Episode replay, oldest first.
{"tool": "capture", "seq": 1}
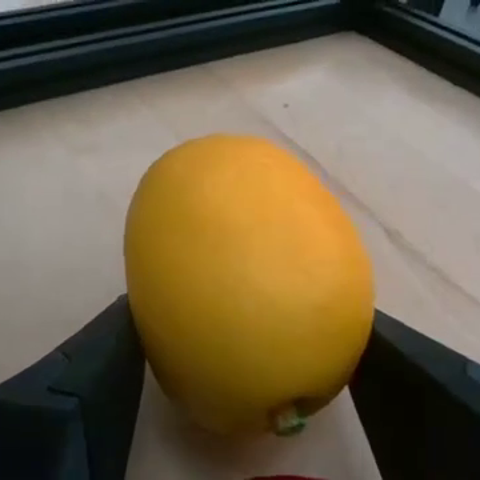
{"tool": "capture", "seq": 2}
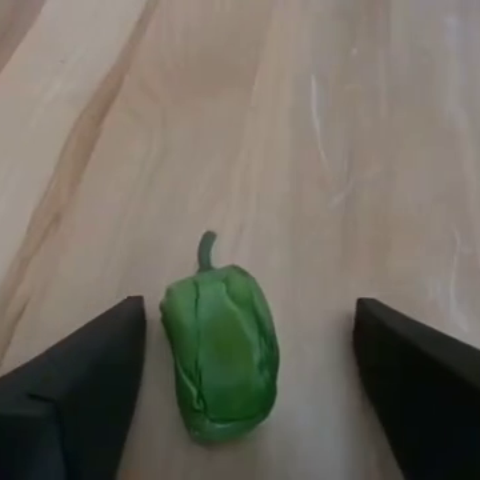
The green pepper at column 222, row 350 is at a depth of 0.085 meters.
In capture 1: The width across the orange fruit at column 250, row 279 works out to 0.049 meters.
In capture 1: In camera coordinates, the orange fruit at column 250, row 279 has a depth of 0.075 meters.
